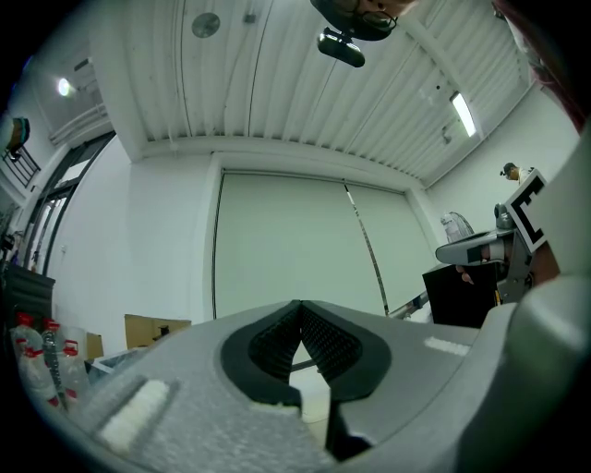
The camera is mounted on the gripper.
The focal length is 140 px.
is the spot at <316, 186> nearer to camera compared to the spot at <250, 195>
Reply YES or NO.

NO

is the spot at <271, 224> nearer to camera compared to the spot at <340, 201>
Reply YES or NO.

YES

Not the pixel distance, the real one: how far is the spot at <340, 201> from the spot at <269, 154>? Use m.

Around 1.11 m.

